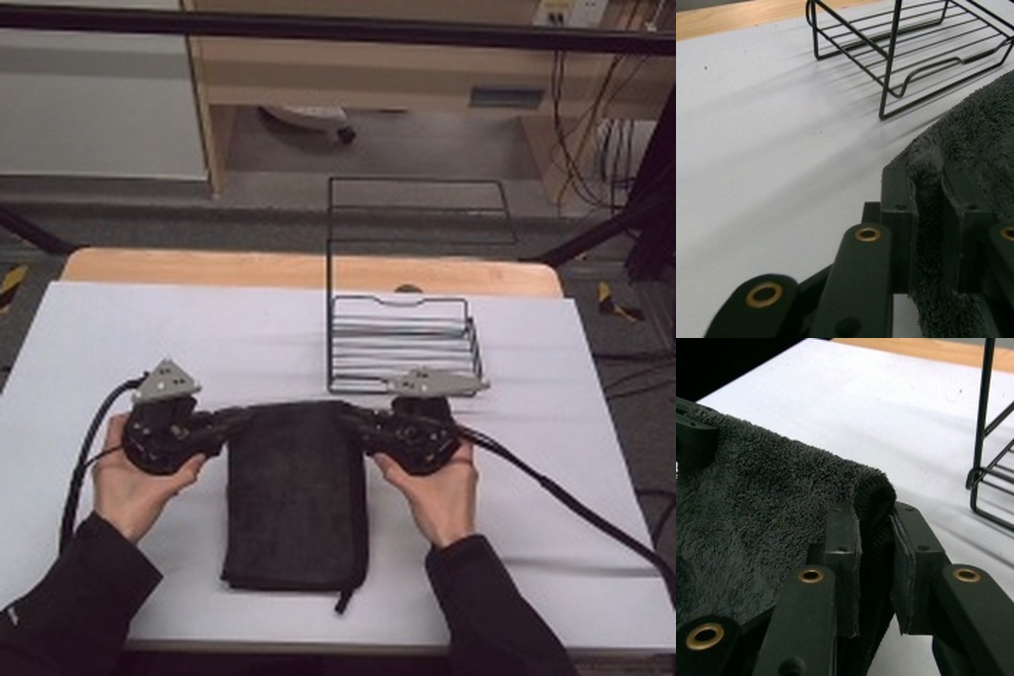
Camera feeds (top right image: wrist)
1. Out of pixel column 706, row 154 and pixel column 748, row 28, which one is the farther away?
Probably pixel column 748, row 28.
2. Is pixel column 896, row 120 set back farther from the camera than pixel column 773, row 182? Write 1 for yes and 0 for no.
1
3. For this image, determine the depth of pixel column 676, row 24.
Estimated at 14.9 in.
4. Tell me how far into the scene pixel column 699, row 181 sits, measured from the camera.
That's 9.0 in.
